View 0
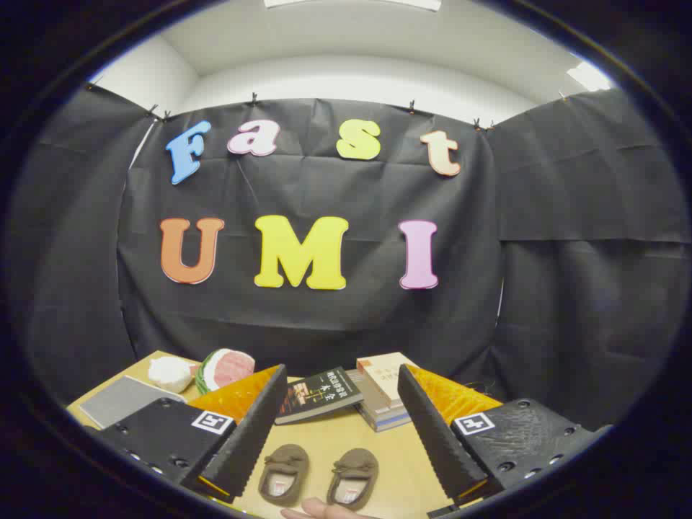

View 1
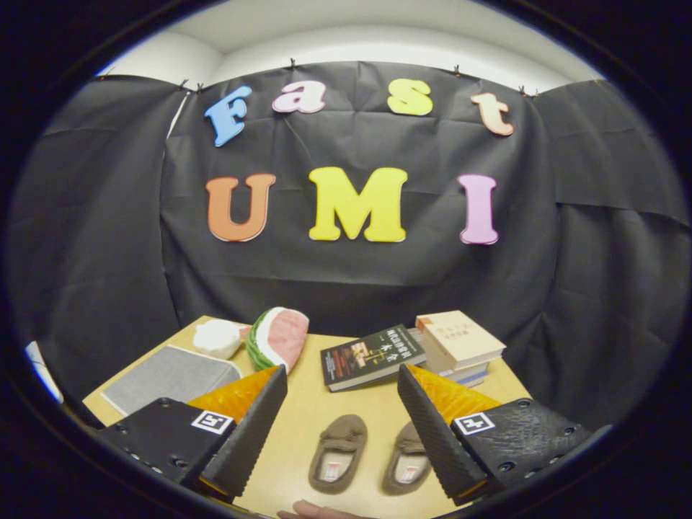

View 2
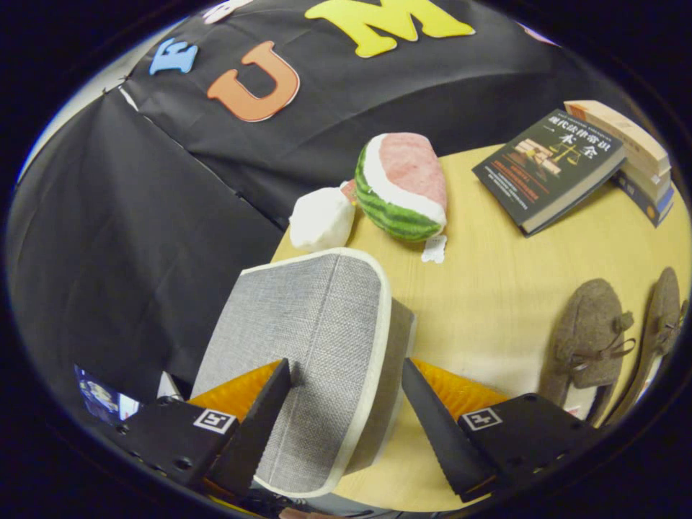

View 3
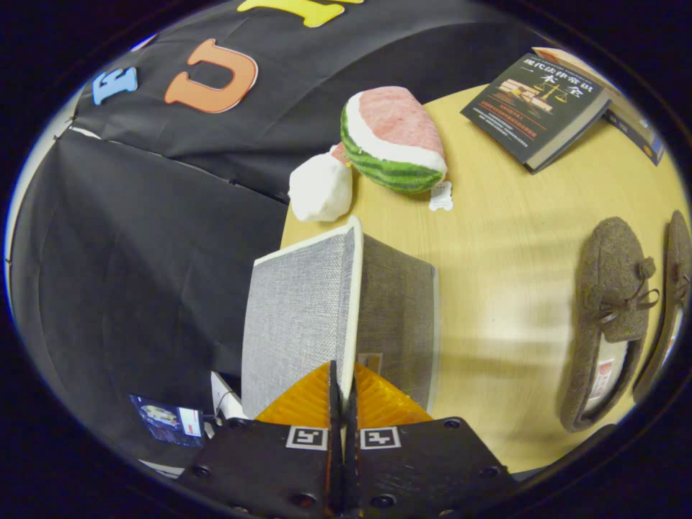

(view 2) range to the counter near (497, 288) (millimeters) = 249
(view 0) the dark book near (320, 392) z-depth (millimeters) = 523
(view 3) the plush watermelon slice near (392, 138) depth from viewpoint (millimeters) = 270
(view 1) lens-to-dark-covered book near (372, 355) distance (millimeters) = 540
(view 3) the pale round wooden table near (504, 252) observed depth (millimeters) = 234
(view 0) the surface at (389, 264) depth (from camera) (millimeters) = 892
